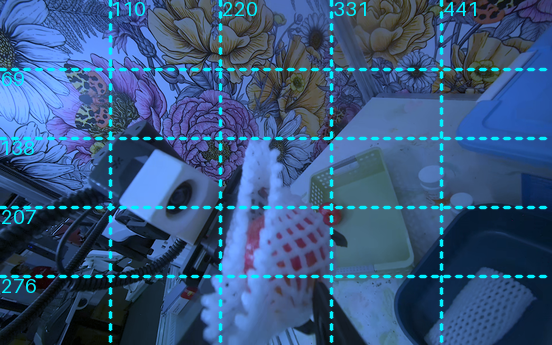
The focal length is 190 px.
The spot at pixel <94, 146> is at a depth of 22.2 inches.
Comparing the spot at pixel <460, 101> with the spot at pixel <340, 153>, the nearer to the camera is the spot at pixel <460, 101>.
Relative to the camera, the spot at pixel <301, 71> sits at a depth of 27.2 inches.
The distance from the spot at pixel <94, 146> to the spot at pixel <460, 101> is 40.5 inches.
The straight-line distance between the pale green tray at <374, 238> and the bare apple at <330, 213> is 4.5 inches.
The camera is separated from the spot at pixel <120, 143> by 4.0 inches.
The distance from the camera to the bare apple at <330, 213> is 20.2 inches.
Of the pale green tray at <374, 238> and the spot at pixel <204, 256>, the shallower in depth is the spot at pixel <204, 256>.
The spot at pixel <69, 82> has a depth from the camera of 19.7 inches.
